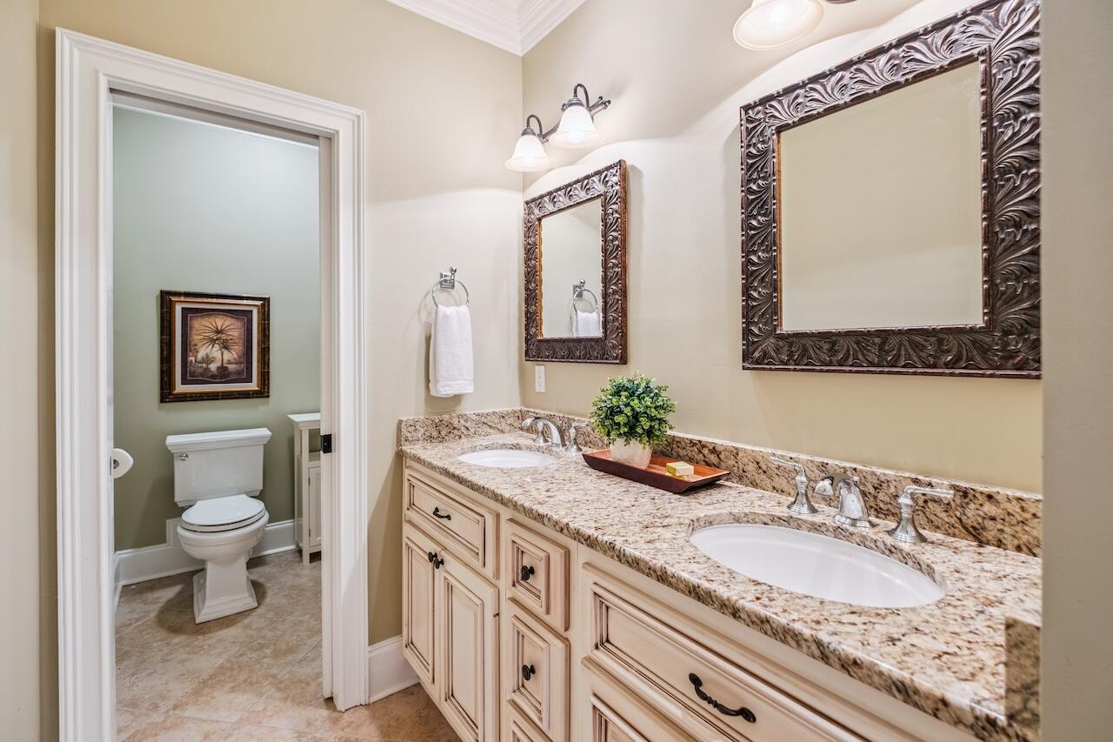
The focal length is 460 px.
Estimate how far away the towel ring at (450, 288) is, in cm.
179.5
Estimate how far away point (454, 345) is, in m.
1.757
